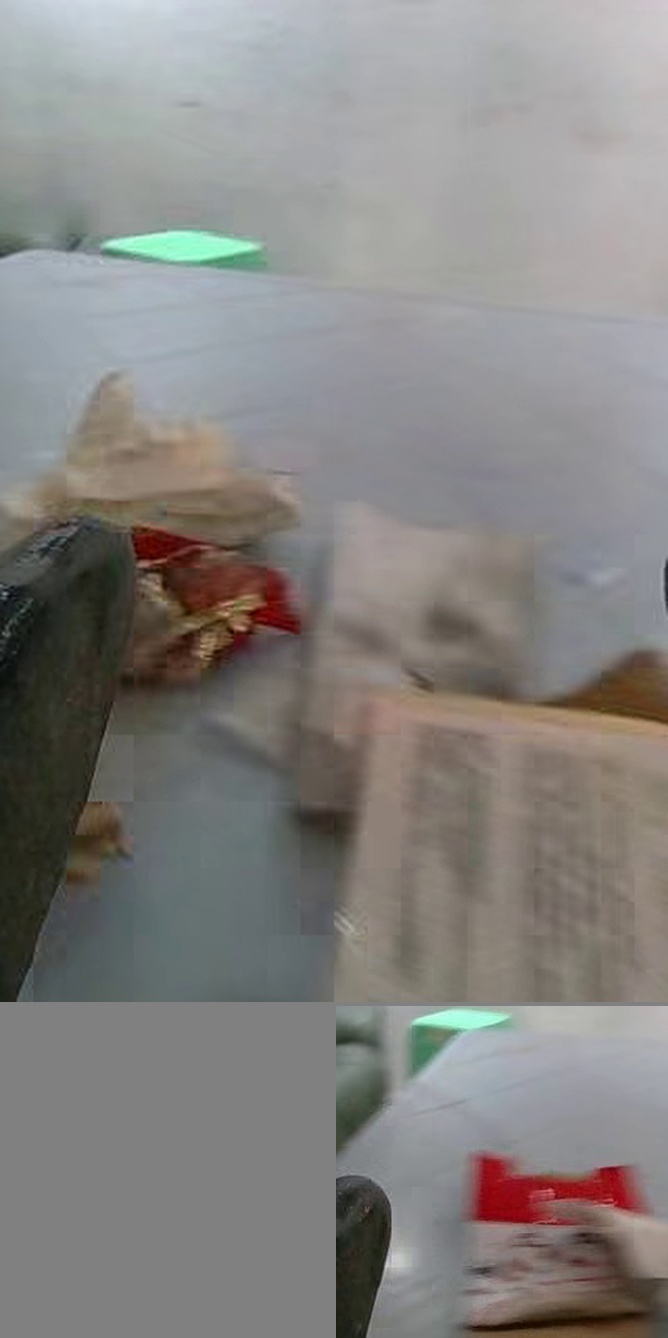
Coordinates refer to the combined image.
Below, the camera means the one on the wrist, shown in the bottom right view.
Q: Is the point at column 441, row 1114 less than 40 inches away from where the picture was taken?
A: Yes
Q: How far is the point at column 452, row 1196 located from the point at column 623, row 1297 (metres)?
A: 0.153 metres
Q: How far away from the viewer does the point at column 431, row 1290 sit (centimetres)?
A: 27.0 centimetres
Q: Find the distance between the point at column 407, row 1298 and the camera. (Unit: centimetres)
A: 26.5 centimetres
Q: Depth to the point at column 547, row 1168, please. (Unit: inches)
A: 15.5 inches
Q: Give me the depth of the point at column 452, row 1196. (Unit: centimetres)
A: 35.5 centimetres
